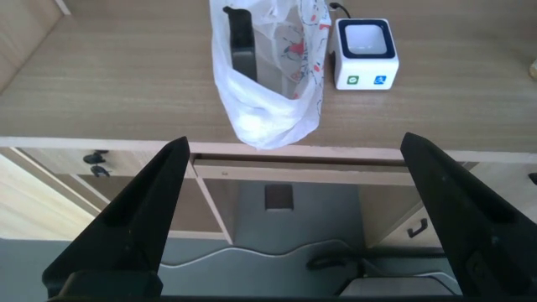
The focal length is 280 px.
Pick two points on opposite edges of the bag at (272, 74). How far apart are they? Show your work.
Physical span ≈ 13.9 cm
Opposite edges: (214, 74), (323, 74)
Span in the image = 323 - 214 = 109 px
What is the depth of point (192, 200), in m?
1.01
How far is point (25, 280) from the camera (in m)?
1.03
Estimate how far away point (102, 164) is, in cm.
48.8
